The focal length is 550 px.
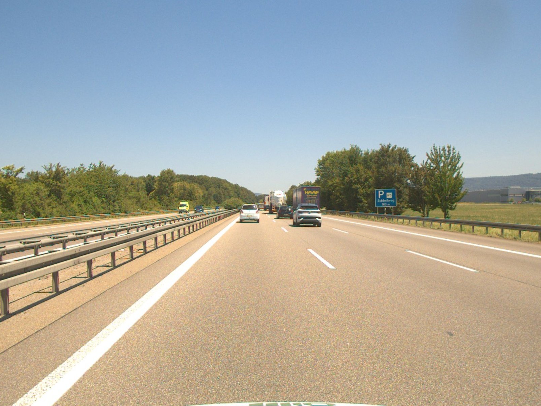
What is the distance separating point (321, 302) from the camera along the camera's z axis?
8709 millimetres

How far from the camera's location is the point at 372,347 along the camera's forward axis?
5944 mm

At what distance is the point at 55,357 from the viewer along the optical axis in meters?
5.44

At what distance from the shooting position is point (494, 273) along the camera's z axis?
12903 millimetres

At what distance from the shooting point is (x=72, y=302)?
28.2ft

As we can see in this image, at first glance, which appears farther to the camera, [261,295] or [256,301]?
[261,295]

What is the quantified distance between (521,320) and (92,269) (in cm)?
826

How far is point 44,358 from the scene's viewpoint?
543 centimetres

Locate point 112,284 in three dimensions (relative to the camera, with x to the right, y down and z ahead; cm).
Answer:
(-302, 149, 1038)

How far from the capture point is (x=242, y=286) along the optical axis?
10334mm

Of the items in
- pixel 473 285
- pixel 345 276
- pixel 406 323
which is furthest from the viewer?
pixel 345 276

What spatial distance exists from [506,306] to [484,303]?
385 millimetres

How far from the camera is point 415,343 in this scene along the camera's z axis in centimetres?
620

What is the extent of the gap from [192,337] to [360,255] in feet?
37.4

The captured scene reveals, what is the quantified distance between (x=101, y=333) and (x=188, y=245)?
13524 millimetres

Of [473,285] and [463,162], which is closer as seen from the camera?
[473,285]

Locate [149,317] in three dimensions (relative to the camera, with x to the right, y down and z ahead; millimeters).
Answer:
(-1647, 1485, 7434)

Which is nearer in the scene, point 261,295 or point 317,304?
point 317,304

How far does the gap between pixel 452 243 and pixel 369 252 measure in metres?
6.35

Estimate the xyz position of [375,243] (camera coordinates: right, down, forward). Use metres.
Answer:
(4.25, 1.58, 22.17)

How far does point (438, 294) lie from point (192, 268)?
19.3ft

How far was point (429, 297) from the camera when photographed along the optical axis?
9.33m

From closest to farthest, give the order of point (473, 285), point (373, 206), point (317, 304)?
point (317, 304)
point (473, 285)
point (373, 206)
